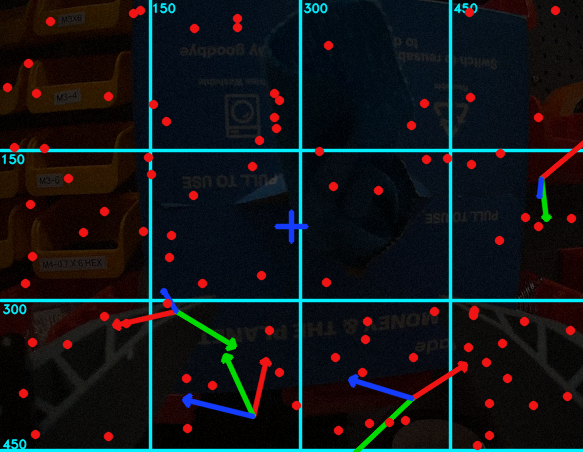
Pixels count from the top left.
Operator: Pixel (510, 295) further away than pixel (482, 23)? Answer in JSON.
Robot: {"answer": true}
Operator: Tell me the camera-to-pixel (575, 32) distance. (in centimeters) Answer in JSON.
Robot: {"answer_cm": 38.4}
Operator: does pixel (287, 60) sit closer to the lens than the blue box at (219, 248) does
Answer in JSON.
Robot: {"answer": true}
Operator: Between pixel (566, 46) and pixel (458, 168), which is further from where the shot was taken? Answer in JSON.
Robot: {"answer": "pixel (566, 46)"}
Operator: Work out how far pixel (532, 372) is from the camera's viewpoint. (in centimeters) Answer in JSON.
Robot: {"answer_cm": 6.0}
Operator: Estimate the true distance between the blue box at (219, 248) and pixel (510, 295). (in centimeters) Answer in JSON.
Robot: {"answer_cm": 14.7}
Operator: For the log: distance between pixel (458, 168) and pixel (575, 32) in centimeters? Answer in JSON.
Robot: {"answer_cm": 48.9}
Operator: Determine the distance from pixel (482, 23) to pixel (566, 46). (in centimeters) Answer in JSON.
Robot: {"answer_cm": 43.0}
